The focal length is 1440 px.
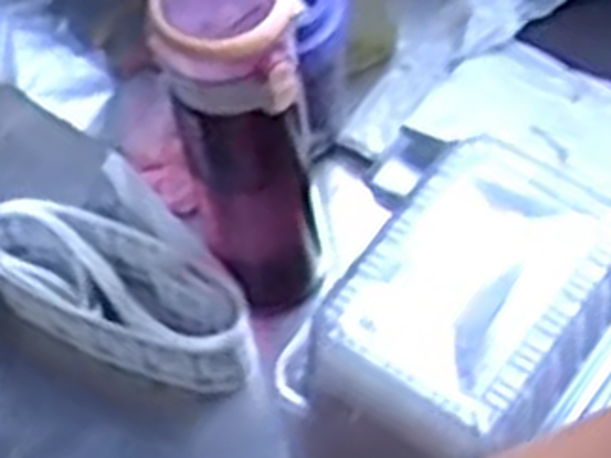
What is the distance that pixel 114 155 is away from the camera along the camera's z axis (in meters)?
0.874

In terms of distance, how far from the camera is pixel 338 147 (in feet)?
3.020

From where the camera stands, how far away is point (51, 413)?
0.819 metres

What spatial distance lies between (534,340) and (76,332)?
287 mm

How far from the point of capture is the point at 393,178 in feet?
2.809

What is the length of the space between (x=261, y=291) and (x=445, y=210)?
18.7 centimetres

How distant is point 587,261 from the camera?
0.679 m

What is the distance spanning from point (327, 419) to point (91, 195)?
0.268m

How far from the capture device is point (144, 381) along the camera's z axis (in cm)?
84.0

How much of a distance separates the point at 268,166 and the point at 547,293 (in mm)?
183

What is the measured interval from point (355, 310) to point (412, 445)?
0.070 meters

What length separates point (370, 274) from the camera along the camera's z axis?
2.202ft

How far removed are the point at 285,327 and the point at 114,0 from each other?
248 millimetres

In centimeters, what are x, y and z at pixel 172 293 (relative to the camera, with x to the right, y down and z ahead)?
(-7.6, 3.7, 82.1)

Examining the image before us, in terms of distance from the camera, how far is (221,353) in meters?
0.789

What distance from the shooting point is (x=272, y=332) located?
0.845 meters

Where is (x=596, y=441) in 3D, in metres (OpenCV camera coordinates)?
(0.096, 0.070, 0.468)

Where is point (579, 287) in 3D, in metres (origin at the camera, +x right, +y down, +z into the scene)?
(0.129, 0.028, 0.673)
